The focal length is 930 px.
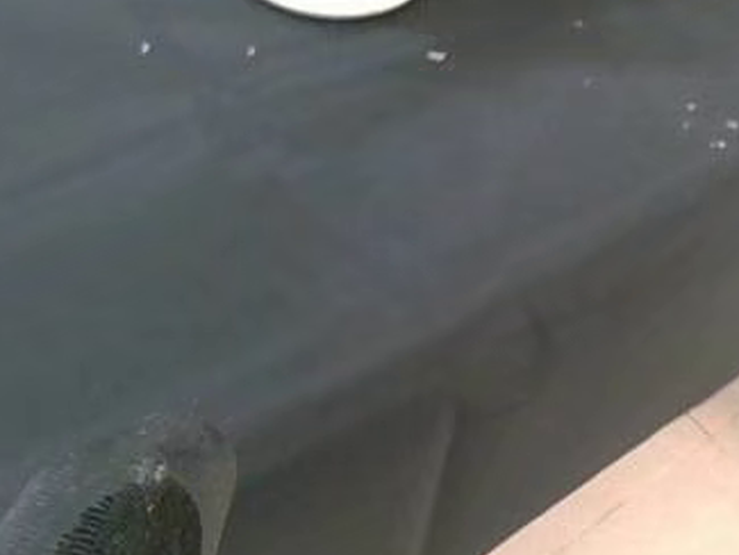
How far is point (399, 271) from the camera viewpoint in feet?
0.62

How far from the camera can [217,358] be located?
6.75 inches

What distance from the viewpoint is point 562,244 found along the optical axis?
0.20 metres

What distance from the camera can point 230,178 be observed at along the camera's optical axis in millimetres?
197

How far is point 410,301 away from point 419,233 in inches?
0.68

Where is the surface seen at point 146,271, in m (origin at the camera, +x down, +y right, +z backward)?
(-0.001, -0.042, -0.180)

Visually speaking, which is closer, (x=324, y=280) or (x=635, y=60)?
(x=324, y=280)

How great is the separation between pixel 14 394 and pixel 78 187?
4.7 centimetres

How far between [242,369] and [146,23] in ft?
0.31

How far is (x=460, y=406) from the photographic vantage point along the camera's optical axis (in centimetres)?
18.8

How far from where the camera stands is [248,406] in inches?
6.58

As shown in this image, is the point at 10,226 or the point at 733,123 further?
the point at 733,123

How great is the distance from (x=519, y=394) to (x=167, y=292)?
0.08 m

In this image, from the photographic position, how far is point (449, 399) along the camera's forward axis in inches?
7.25

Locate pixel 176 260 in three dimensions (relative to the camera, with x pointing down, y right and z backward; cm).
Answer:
(-0.3, -3.7, -18.3)

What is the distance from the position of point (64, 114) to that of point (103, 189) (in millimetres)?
22

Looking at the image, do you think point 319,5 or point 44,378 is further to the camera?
point 319,5

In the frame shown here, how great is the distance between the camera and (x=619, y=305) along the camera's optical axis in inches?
8.26

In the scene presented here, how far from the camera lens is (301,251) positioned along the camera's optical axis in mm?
189

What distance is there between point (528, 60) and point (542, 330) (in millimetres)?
77

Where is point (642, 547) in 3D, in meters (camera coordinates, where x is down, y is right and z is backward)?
(0.280, 0.280, -0.932)
